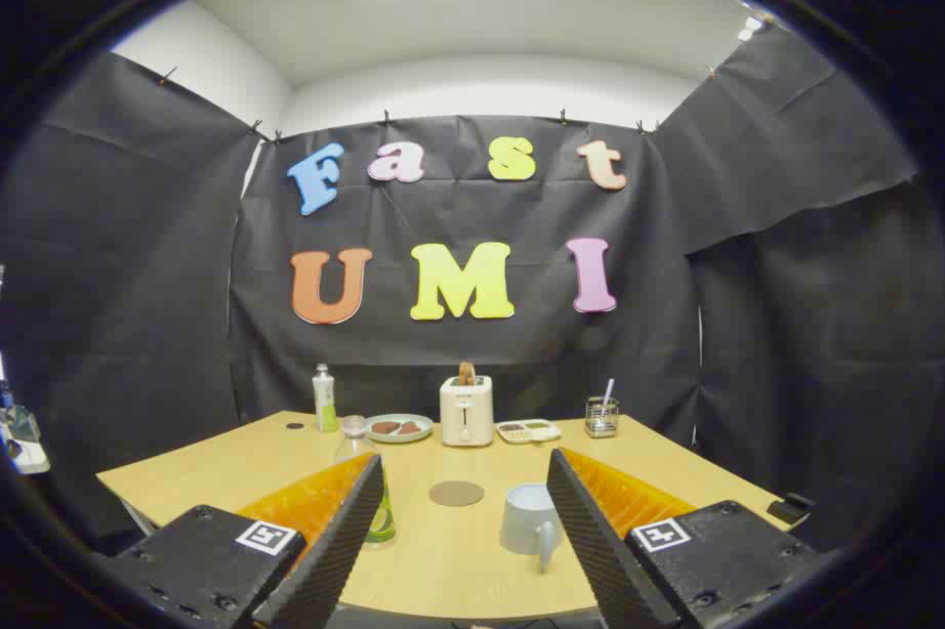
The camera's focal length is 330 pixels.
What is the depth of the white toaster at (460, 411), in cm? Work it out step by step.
True span ~ 12.5 cm
Opposite edges: (440, 411), (492, 411)
Span in the image = 492 - 440 = 52 px
Depth = focal length * true span / span in the image = 330 * 12.5 / 52 = 79.3 cm
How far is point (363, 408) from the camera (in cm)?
106.1
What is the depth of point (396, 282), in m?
1.121
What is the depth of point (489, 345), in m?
1.091
